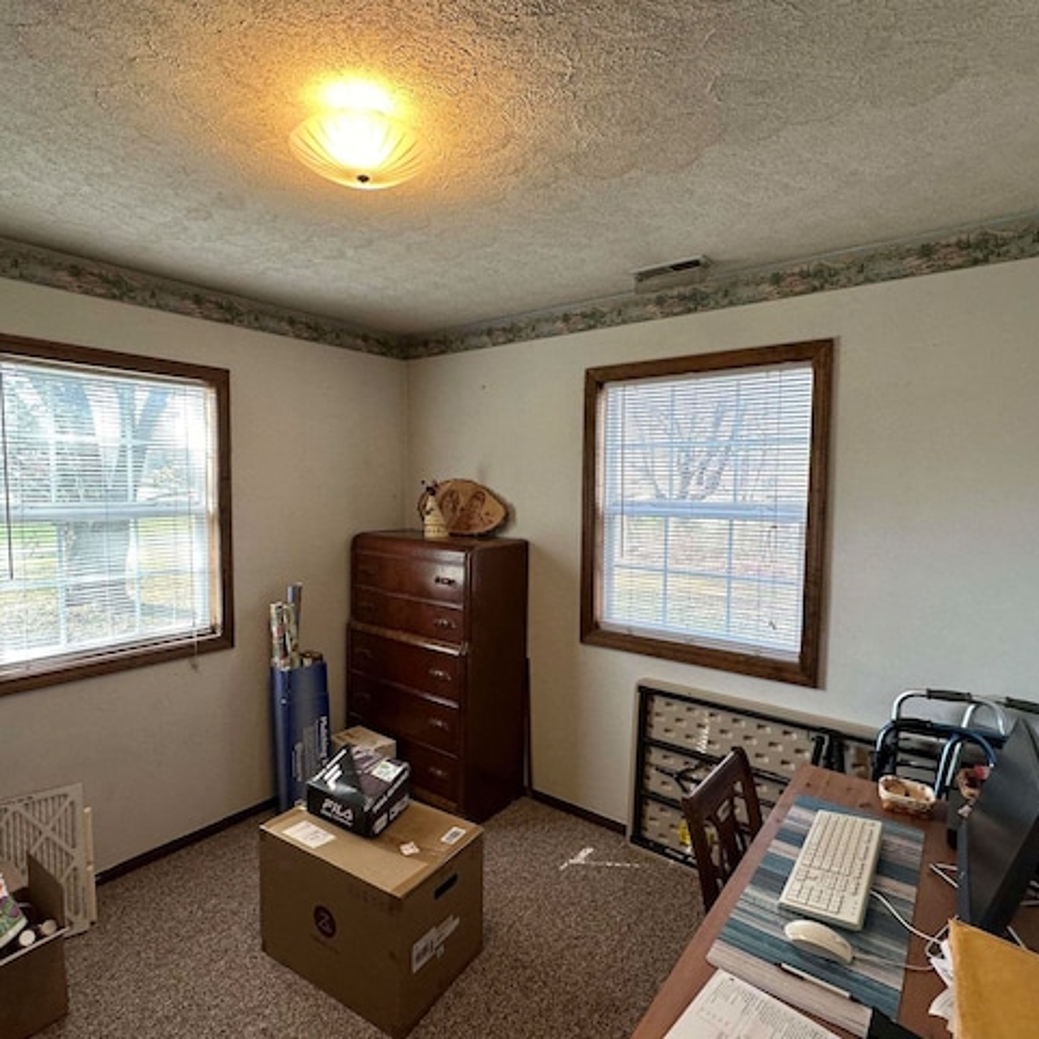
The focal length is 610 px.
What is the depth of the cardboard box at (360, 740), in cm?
315.0
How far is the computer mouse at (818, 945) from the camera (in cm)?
114.1
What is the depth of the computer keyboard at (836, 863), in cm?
135.8
